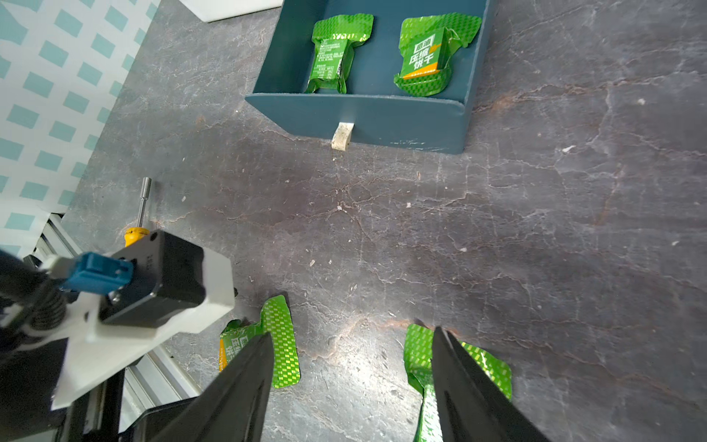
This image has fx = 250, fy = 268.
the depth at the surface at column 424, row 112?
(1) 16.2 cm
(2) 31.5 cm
1
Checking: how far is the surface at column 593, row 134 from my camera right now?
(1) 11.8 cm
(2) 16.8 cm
2
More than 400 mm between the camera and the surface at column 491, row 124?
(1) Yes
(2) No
2
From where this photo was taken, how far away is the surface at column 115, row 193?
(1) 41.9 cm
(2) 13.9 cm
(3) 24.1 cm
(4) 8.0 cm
1
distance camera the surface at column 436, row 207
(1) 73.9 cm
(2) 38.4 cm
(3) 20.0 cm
3
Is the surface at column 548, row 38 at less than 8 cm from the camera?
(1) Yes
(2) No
2
